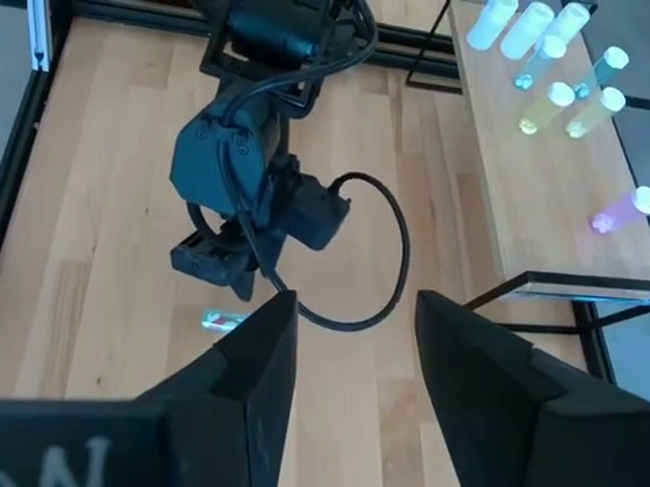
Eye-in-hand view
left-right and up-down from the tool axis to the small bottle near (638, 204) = Right 31.1 cm and down 5.9 cm
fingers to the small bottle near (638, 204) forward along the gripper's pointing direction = 30.6 cm
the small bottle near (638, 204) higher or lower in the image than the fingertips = Higher
